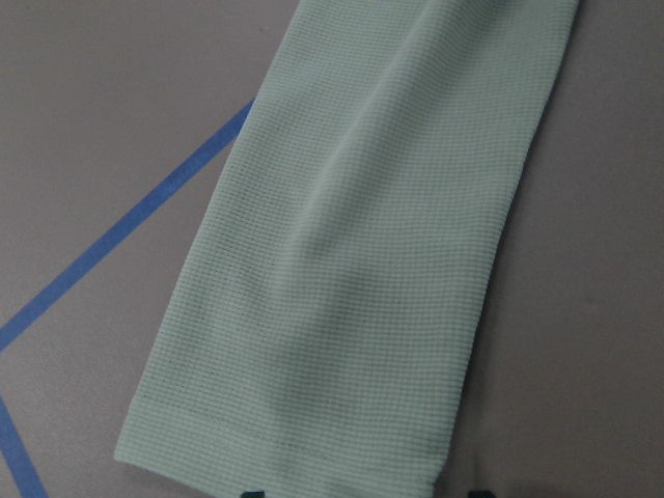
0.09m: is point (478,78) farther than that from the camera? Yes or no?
Yes
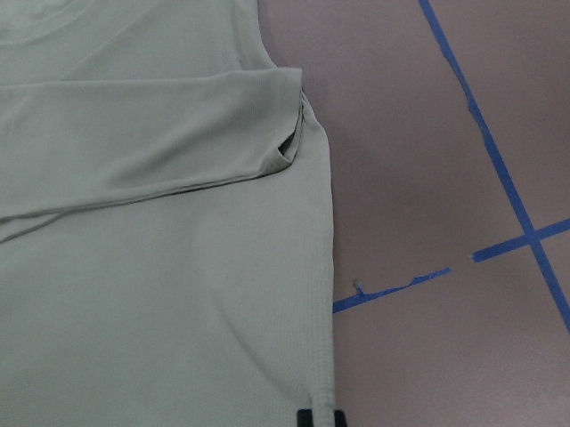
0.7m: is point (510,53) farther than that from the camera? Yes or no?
No
